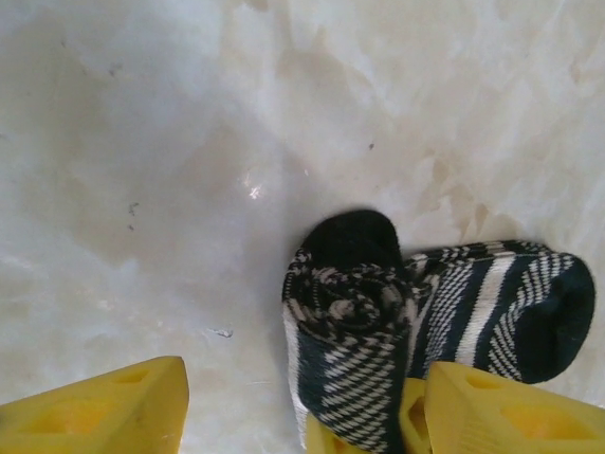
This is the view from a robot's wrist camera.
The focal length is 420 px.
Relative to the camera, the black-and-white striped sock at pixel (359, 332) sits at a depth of 11.8 cm.
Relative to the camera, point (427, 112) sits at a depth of 14.9 cm.
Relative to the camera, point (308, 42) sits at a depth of 12.1 cm.
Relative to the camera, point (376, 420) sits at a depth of 13.0 cm.
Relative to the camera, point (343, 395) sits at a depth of 12.6 cm.
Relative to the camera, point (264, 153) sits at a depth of 12.9 cm.
